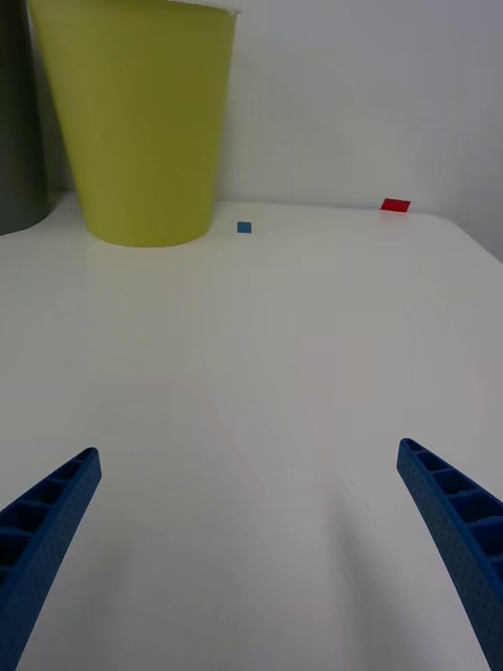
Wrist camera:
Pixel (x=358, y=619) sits 18.2 centimeters from the camera.
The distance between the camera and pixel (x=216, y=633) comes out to 17.4 centimeters.
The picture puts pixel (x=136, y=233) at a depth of 46.1 centimeters.
